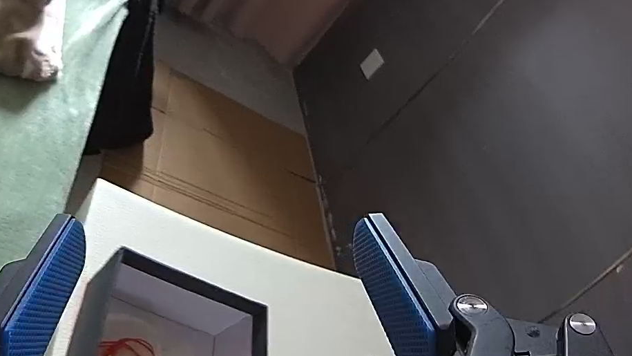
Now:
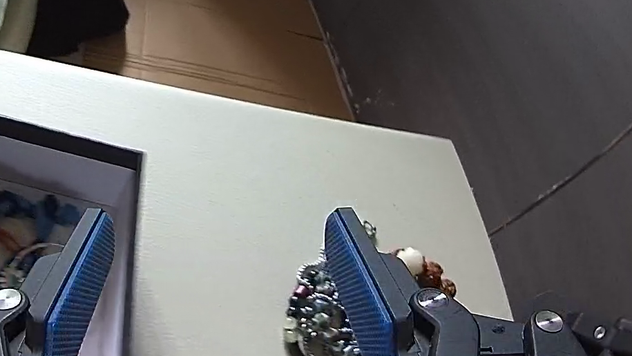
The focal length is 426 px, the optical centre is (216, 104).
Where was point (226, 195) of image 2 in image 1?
[285, 332]
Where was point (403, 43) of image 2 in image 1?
[393, 198]
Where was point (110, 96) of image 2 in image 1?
[206, 244]
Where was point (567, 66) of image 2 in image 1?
[538, 235]
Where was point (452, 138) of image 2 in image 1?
hidden
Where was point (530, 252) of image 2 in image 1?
out of view
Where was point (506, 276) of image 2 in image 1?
out of view
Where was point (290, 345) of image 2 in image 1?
out of view
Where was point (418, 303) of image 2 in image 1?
on the gripper
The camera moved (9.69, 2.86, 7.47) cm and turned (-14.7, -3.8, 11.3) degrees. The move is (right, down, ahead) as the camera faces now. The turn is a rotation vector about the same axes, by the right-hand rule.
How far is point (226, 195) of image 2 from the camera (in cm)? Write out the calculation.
Same point in image 1: (285, 332)
Lens distortion: too large to triangulate
Depth ≈ 25.9 cm
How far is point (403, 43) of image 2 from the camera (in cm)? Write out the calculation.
Same point in image 1: (393, 198)
Lens distortion: too large to triangulate
Depth ≈ 92.9 cm
